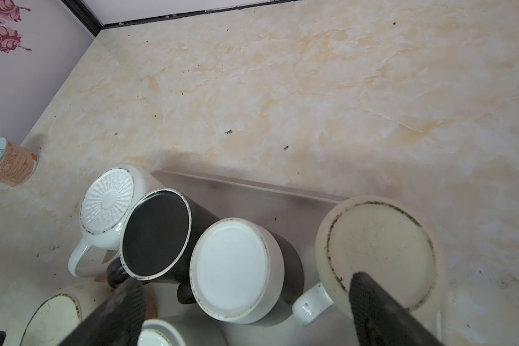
- To push the handle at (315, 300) away from the black mug at (165, 225), which side of the handle does my hand go on, right or left, from the camera's view?
A. left B. right
- A
- To stack the black mug at (165, 225) on top of the handle, which way across the picture must the black mug at (165, 225) be moved, left or right?
A. left B. right
- B
